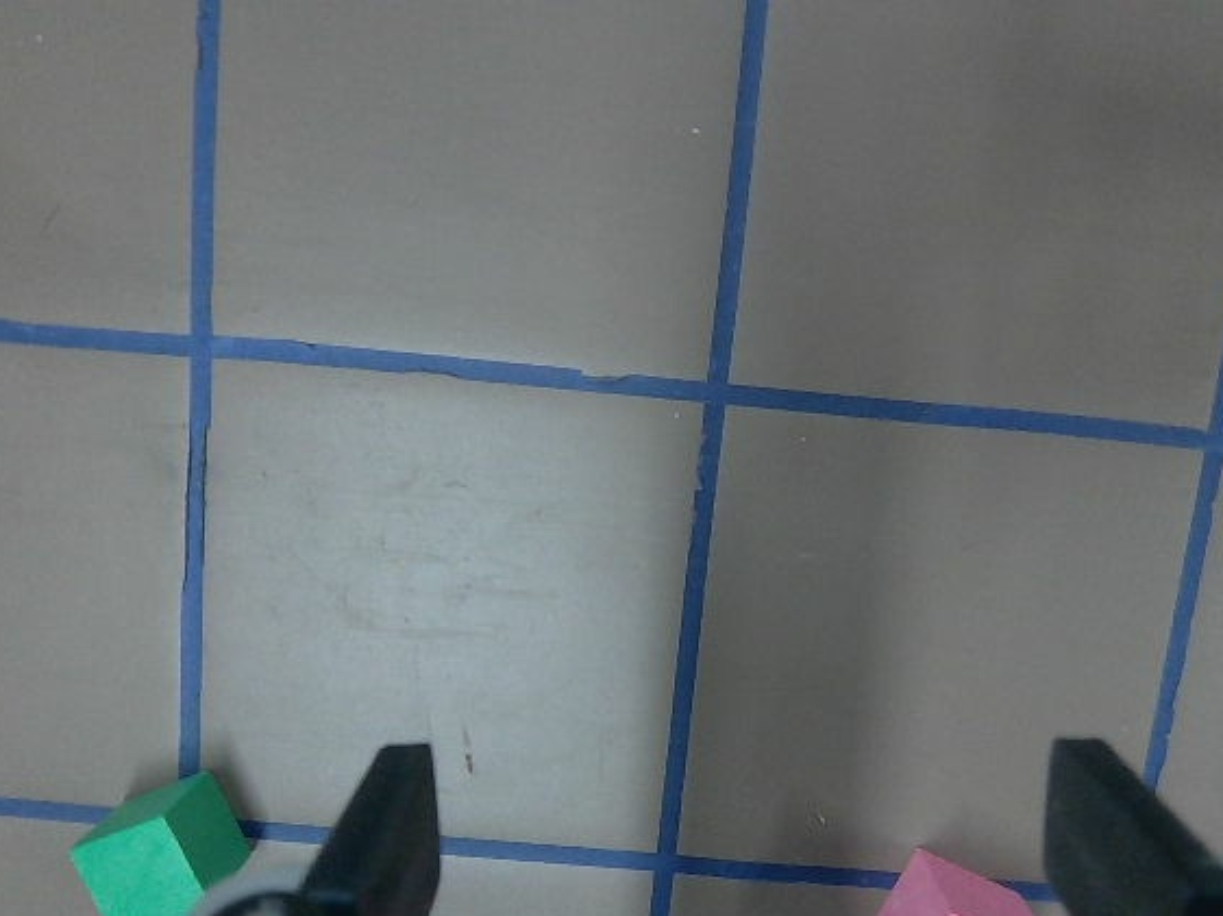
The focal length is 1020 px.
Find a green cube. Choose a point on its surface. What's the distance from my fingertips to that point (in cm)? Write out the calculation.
Where the fingertips would meet: pixel (739, 765), depth ≈ 15.9 cm
Green cube: pixel (149, 860), depth ≈ 45.1 cm
Ahead = object depth - fingertip depth = 45.1 - 15.9 = 29.2 cm
Right of the fingertips ≈ -24.1 cm
Down from the fingertips ≈ 11.4 cm
Straight-line distance = sqrt(ahead^2 + right^2 + down^2) = sqrt(29.2^2 + (-24.1)^2 + 11.4^2) = 39.5 cm
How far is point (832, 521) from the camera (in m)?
0.482
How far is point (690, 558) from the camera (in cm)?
48.3
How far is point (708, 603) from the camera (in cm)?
48.7
